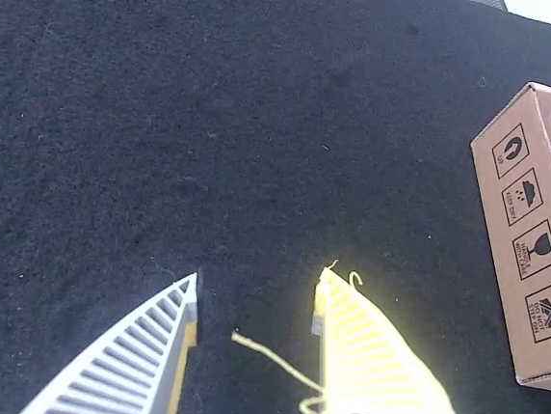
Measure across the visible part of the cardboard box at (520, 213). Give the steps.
True size ≈ 15.7 cm
Opposite edges: (520, 91), (520, 383)
Size in the image = 383 - 91 = 292 px
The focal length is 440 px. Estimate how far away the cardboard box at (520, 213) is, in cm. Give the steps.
Distance from the camera = focal length · true size / size in the image = 440 · 15.7 / 292 = 23.7 cm
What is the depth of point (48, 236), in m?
0.193
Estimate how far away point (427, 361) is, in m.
0.204
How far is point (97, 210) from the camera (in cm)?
20.5
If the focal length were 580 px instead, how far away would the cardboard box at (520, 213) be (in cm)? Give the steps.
Distance from the camera = focal length · true size / size in the image = 580 · 15.7 / 292 = 31.2 cm
